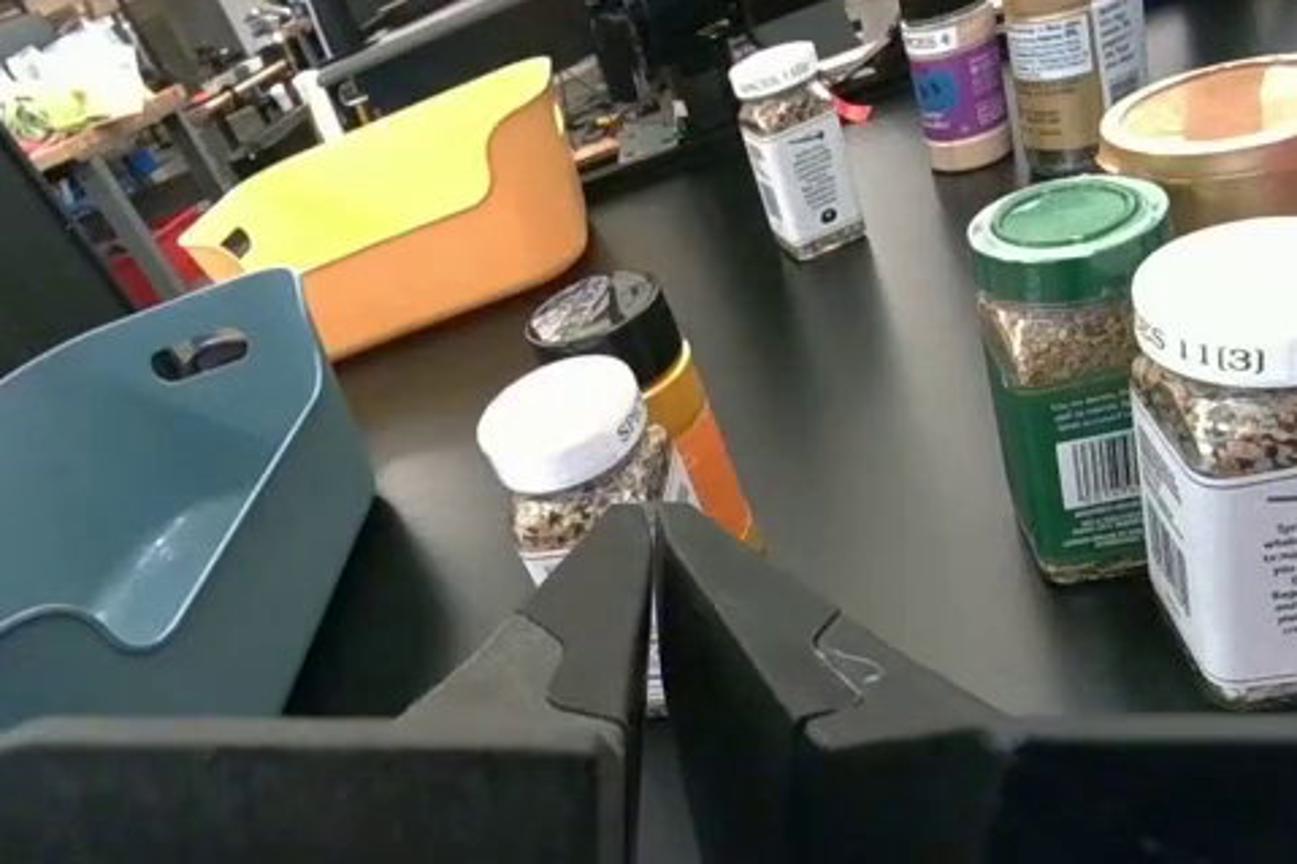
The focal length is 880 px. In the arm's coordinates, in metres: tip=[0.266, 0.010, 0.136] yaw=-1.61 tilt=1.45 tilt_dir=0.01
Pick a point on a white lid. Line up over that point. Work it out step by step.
White lid: at (567, 418)
Going straight down, the gripper lands: below the picture
Error right in the picture ~ -0.027 m
Error up in the picture ~ 0.108 m
Picture right, in the arm's axes = (cos(yaw), sin(yaw)) = (cos(-1.61), sin(-1.61)) = (-0.039, -0.999)
Picture up, in the arm's axes = (-sin(yaw), cos(yaw)) = (0.999, -0.039)
Move = error right * picture right + error up * picture up = -0.027 * (-0.039, -0.999) + 0.108 * (0.999, -0.039) = (0.109, 0.023) m
New position = tip + move = (0.266, 0.010) + (0.109, 0.023) = (0.375, 0.033) m
Length of the move = sqrt(0.109**2 + 0.023**2) = 0.111 m
Lined up already (within 0.02 m)? 0.111 >= 0.02, so no
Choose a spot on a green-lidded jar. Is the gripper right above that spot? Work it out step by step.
Green-lidded jar: at (1065, 236)
Going straight down, the gripper lands: below the picture
Error right in the picture ~ 0.101 m
Error up in the picture ~ 0.110 m
Picture right, in the arm's axes = (cos(yaw), sin(yaw)) = (cos(-1.61), sin(-1.61)) = (-0.039, -0.999)
Picture up, in the arm's axes = (-sin(yaw), cos(yaw)) = (0.999, -0.039)
Move = error right * picture right + error up * picture up = 0.101 * (-0.039, -0.999) + 0.110 * (0.999, -0.039) = (0.106, -0.105) m
New position = tip + move = (0.266, 0.010) + (0.106, -0.105) = (0.372, -0.095) m
Length of the move = sqrt(0.106**2 + (-0.105)**2) = 0.149 m
Lined up (within 0.02 m)? 0.149 >= 0.02, so no
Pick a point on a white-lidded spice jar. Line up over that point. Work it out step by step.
White-lidded spice jar: at (789, 120)
Going straight down, the gripper lands: below the picture
Error right in the picture ~ 0.088 m
Error up in the picture ~ 0.377 m
Picture right, in the arm's axes = (cos(yaw), sin(yaw)) = (cos(-1.61), sin(-1.61)) = (-0.039, -0.999)
Picture up, in the arm's axes = (-sin(yaw), cos(yaw)) = (0.999, -0.039)
Move = error right * picture right + error up * picture up = 0.088 * (-0.039, -0.999) + 0.377 * (0.999, -0.039) = (0.373, -0.103) m
New position = tip + move = (0.266, 0.010) + (0.373, -0.103) = (0.639, -0.093) m
Length of the move = sqrt(0.373**2 + (-0.103)**2) = 0.387 m
Lined up already (within 0.02 m)? 0.387 >= 0.02, so no
